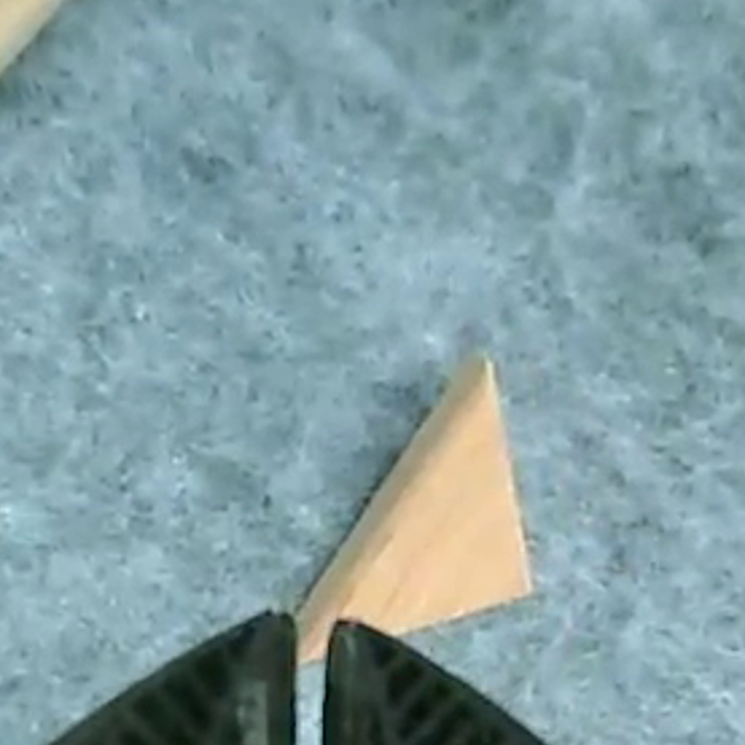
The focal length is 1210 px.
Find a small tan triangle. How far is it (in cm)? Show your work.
Location: (437, 555)
Edge pixels: (374, 496), (523, 597)
Size in the image = sqrt((523 - 374)**2 + (597 - 496)**2) = 180 px
Real size ~ 2.5 cm
Depth = focal length * real size / size in the image = 1210 * 2.5 / 180 = 16.8 cm
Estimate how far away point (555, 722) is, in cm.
17.6
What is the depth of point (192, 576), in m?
0.17
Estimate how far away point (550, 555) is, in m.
0.17
